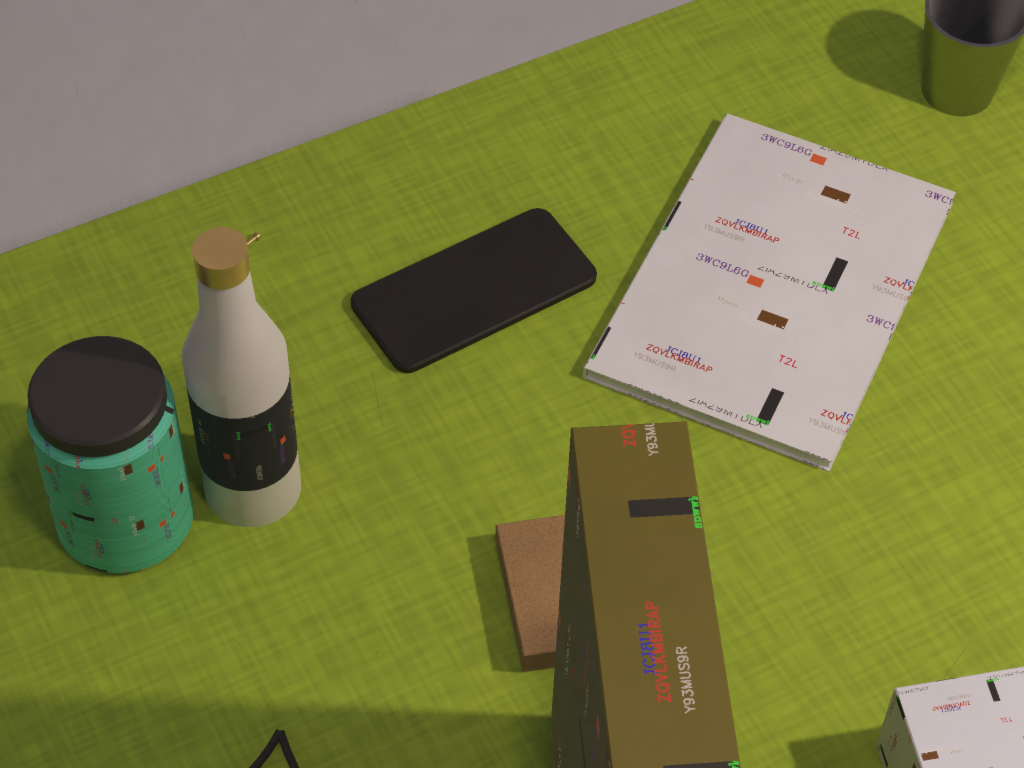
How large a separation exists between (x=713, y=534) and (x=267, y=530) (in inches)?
10.79

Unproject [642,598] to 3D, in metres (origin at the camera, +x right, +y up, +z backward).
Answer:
(0.058, -0.095, -0.981)

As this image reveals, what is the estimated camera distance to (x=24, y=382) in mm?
1416

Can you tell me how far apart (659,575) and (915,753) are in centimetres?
28.3

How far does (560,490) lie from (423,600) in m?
0.12

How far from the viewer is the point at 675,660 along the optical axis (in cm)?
96.2

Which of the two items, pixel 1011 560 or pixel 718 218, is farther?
pixel 718 218

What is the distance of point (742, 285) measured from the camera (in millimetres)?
1459

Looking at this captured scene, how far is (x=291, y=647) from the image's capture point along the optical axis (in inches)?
51.37

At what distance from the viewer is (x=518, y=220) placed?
149.4 centimetres

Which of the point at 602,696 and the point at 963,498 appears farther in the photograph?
the point at 963,498

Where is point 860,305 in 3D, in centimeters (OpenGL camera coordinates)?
(22.9, 5.2, -145.1)

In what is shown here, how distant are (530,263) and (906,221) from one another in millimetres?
258

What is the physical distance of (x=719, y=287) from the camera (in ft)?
4.78

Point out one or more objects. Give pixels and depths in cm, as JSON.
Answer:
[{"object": "jar", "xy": [110, 453], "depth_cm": 123.3}, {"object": "book", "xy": [772, 290], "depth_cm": 145.7}]

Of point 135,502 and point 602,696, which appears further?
point 135,502

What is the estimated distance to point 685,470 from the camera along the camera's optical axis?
1.02 meters

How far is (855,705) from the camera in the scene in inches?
50.73
